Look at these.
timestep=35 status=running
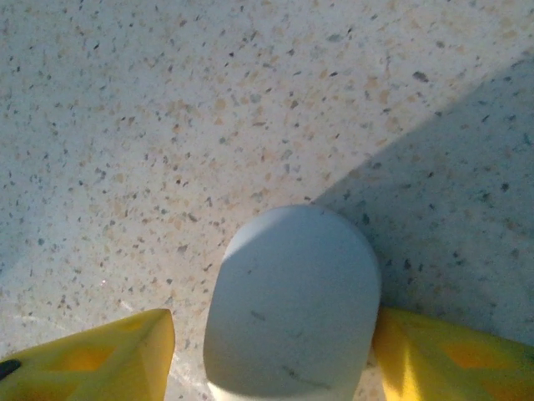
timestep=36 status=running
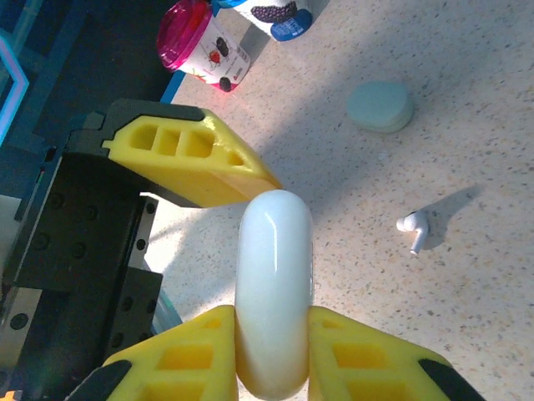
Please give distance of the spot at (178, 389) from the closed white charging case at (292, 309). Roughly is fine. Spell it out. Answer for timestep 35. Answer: Three inches
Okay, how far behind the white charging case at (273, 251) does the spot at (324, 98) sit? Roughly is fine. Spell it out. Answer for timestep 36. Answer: Eleven inches
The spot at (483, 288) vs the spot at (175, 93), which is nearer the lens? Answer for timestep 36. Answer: The spot at (483, 288)
